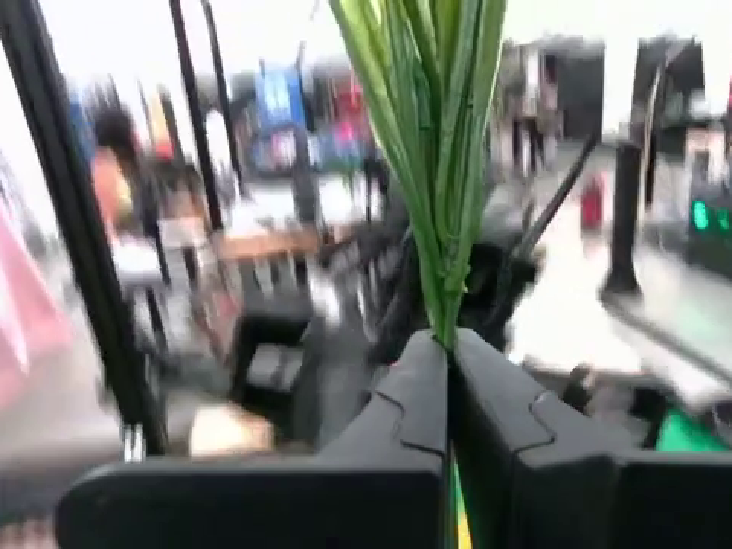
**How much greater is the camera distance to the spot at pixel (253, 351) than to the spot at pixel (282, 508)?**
190 millimetres

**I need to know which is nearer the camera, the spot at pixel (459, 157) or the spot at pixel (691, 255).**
the spot at pixel (459, 157)

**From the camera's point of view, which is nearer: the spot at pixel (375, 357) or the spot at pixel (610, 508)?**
the spot at pixel (610, 508)

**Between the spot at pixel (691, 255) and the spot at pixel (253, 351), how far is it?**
3992 millimetres

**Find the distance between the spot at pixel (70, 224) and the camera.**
535 millimetres

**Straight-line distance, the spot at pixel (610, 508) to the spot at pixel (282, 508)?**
25 millimetres

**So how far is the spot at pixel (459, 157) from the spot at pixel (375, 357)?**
119 millimetres

